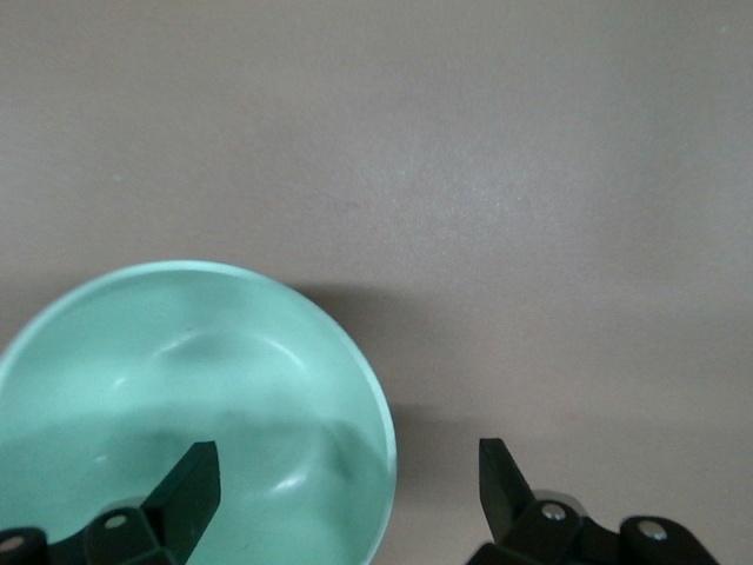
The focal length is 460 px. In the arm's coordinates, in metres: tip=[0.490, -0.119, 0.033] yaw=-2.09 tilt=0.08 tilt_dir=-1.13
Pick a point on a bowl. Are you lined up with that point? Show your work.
Bowl: pixel (160, 358)
Where the gripper would land: (350, 430)
Gap right in the image ≈ -0.076 m
Gap up in the image ≈ 0.030 m
Image right, in the arm's axes = (cos(yaw), sin(yaw)) = (cos(-2.09), sin(-2.09)) = (-0.496, -0.868)
Image up, in the arm's axes = (-sin(yaw), cos(yaw)) = (0.868, -0.496)
Move = gap right * image right + gap up * image up = -0.076 * (-0.496, -0.868) + 0.030 * (0.868, -0.496) = (0.064, 0.051) m
Goal = tip + move = (0.490, -0.119) + (0.064, 0.051) = (0.554, -0.068) m
Distance to move = sqrt(0.064^2 + 0.051^2) = 0.082 m
Lined up (within 0.02 m)? 0.082 >= 0.02, so no
